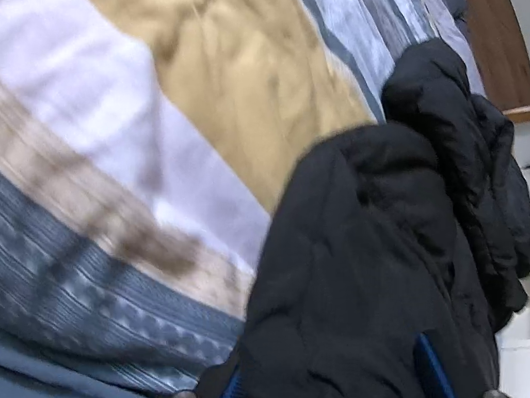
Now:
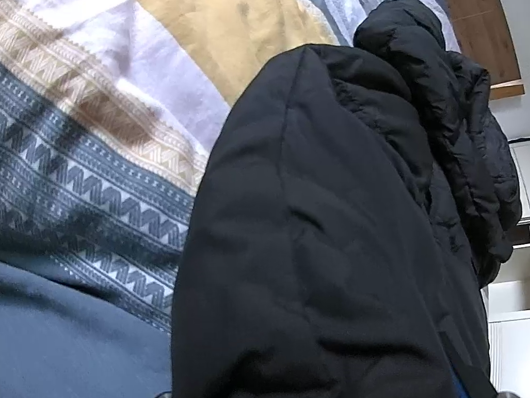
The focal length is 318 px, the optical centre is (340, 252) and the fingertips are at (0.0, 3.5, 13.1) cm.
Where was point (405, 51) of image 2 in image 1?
[433, 114]
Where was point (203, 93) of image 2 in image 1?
[240, 202]
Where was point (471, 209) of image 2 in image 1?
[490, 268]
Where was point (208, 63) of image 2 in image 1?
[243, 166]
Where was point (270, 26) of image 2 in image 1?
[301, 101]
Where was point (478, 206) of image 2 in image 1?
[496, 265]
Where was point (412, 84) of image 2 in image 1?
[440, 148]
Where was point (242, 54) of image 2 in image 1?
[275, 142]
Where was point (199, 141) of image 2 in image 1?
[239, 254]
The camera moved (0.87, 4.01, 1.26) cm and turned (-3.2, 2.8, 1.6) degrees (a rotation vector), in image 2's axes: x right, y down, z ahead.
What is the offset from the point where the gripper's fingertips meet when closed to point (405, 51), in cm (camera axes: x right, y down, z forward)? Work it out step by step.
Match in image 1: (433, 114)
Lens distortion: too large to triangulate
Depth by eye ≈ 24.6 cm
Right of the camera ≈ 6.0 cm
Down from the camera ≈ -18.5 cm
From the fingertips = (right, down, depth) − fingertips = (6.0, -18.5, 24.6) − (0.0, 3.5, 13.1) = (6.0, -22.0, 11.5) cm
Would the fingertips close on that exact spot? no
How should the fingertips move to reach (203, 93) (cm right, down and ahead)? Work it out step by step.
Match in image 1: (240, 202)
Lens distortion: too large to triangulate
Depth by eye ≈ 11.5 cm
Right of the camera ≈ -5.9 cm
Down from the camera ≈ -6.8 cm
From the fingertips = (right, down, depth) − fingertips = (-5.9, -6.8, 11.5) − (0.0, 3.5, 13.1) = (-5.9, -10.3, -1.6) cm
Would the fingertips close on that exact spot? no
